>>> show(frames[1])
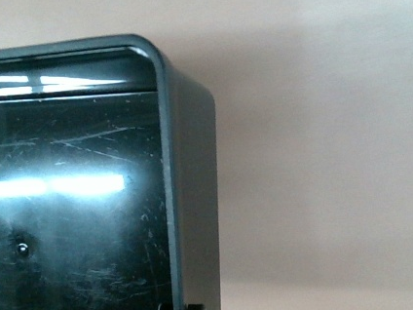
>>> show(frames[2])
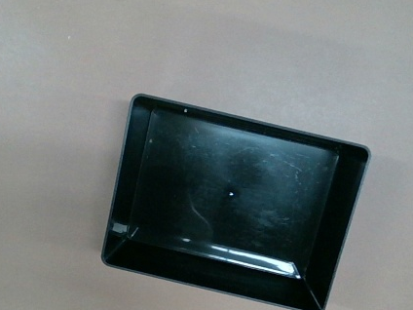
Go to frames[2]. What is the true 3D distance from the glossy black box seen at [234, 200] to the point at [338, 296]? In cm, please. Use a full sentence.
Taking depth into account, the glossy black box seen at [234, 200] and the point at [338, 296] are 23.5 centimetres apart.
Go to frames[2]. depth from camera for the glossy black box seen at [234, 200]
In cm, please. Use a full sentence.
Along the camera's viewing axis, the glossy black box seen at [234, 200] is 60.1 centimetres out.
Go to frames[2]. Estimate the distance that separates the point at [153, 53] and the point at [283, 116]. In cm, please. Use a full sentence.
The straight-line distance between the point at [153, 53] and the point at [283, 116] is 22.4 centimetres.
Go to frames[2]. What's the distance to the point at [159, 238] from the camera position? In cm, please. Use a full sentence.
The point at [159, 238] has a depth from the camera of 61.0 centimetres.
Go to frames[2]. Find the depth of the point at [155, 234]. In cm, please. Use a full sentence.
The depth of the point at [155, 234] is 61.1 centimetres.
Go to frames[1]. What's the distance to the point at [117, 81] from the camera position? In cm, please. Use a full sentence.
The point at [117, 81] lies at roughly 24.3 centimetres from the camera.
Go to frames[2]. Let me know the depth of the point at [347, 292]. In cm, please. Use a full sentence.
From where the picture was taken, the point at [347, 292] is about 60.1 centimetres away.
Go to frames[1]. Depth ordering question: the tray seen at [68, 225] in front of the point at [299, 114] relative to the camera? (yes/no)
yes
